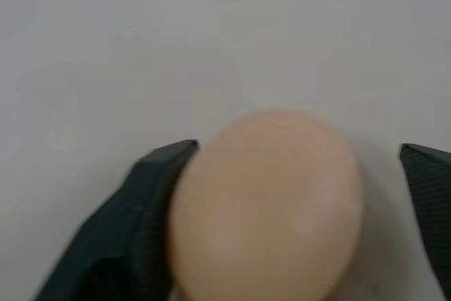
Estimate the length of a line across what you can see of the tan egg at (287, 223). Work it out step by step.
Physical size ≈ 4.5 cm
Edge pixels: (169, 218), (360, 227)
Apparent size = sqrt((360 - 169)^2 + (227 - 218)^2) = 191 px
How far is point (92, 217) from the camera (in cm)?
6.2
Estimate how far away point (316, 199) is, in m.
0.072
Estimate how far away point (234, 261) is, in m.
0.066
